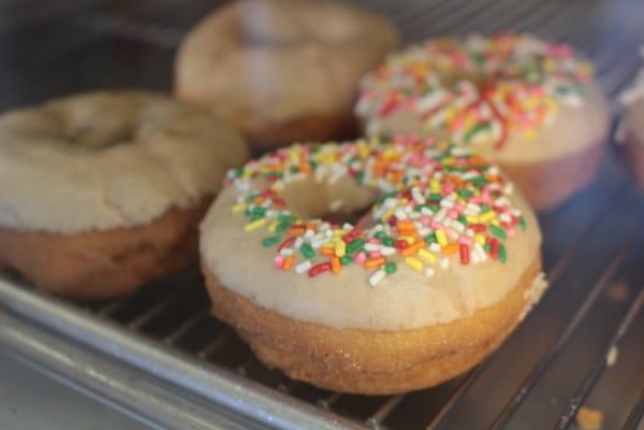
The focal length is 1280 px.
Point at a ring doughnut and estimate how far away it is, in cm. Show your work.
Pixel: (370, 266)
Edge pixels: (203, 259), (538, 266)
Size in the image = sqrt((538 - 203)^2 + (266 - 259)^2) = 335 px
True size ≈ 8.8 cm
Distance from the camera = focal length * true size / size in the image = 1280 * 8.8 / 335 = 33.6 cm
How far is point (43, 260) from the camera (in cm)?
37.9
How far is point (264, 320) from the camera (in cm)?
33.4
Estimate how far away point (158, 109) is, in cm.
42.2
